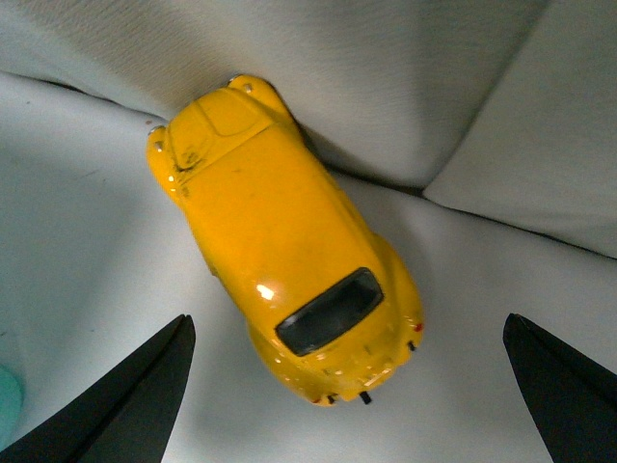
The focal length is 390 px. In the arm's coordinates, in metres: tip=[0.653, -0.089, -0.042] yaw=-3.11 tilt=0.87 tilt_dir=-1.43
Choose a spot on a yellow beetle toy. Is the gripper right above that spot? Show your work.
Yellow beetle toy: at (290, 260)
Spot straight below the gripper: (341, 318)
Error right in the image ≈ -0.011 m
Error up in the image ≈ 0.010 m
Image right, in the arm's axes = (cos(yaw), sin(yaw)) = (cos(-3.11), sin(-3.11)) = (-1.000, -0.032)
Image up, in the arm's axes = (-sin(yaw), cos(yaw)) = (0.032, -1.000)
Move = error right × image right + error up × image up = -0.011 × (-1.000, -0.032) + 0.010 × (0.032, -1.000) = (0.011, -0.010) m
Target = tip + move = (0.653, -0.089) + (0.011, -0.010) = (0.664, -0.099) m
Length of the move = √(0.011² + (-0.010)²) = 0.015 m
Lined up (within 0.02 m)? 0.015 < 0.02, so yes
